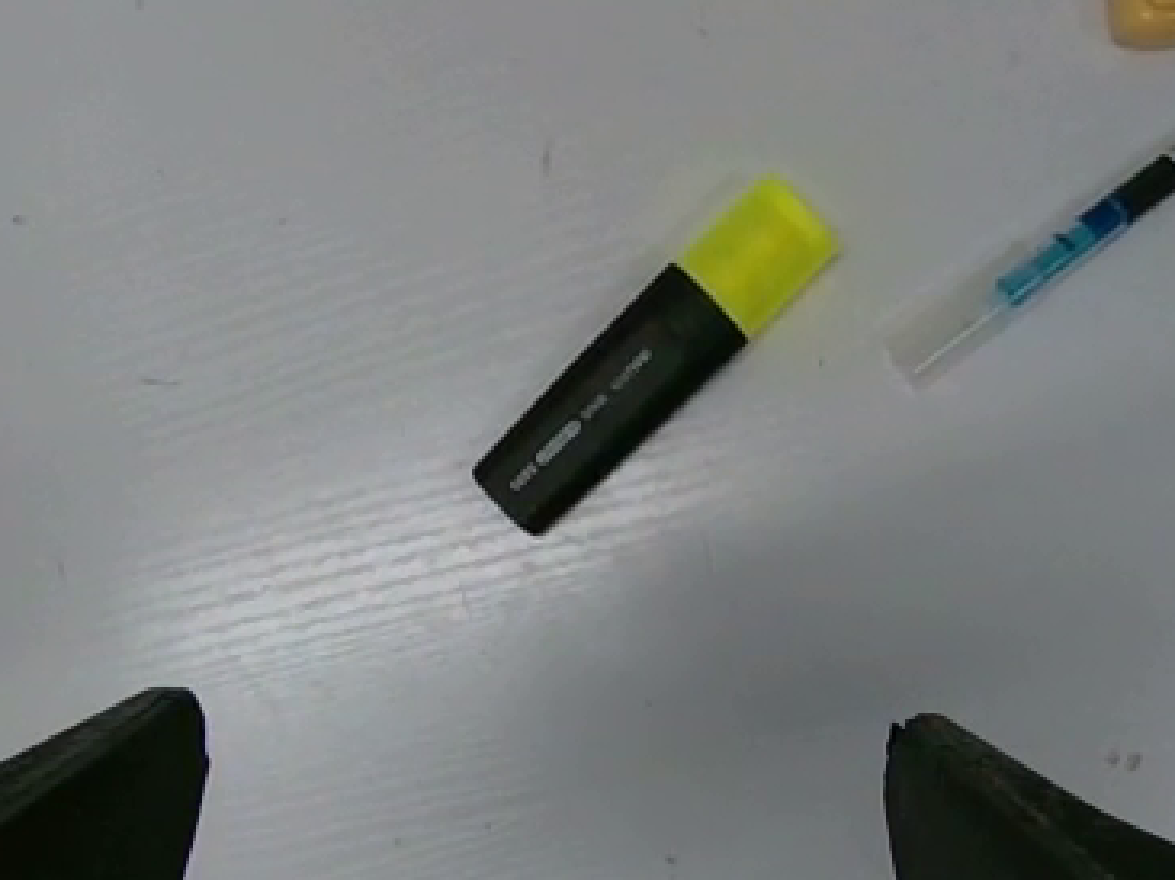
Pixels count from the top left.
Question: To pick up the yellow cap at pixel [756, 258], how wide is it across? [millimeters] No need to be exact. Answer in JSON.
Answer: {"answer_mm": 32}

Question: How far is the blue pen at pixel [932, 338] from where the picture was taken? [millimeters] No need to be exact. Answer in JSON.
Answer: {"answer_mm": 319}

